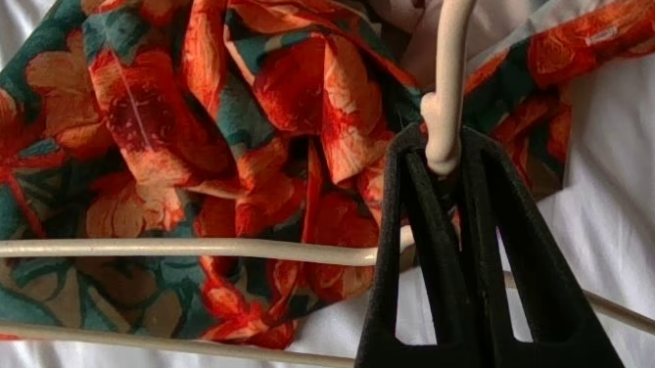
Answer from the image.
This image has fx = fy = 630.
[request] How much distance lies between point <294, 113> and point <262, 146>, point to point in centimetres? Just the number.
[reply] 3
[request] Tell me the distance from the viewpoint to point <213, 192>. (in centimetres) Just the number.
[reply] 34
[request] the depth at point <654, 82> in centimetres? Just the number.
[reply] 37
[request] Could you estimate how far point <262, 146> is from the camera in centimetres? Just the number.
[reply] 34
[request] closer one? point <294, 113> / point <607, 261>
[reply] point <294, 113>
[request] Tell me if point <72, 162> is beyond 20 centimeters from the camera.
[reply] yes
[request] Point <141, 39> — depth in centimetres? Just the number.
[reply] 34
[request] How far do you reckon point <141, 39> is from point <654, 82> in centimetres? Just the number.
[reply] 30
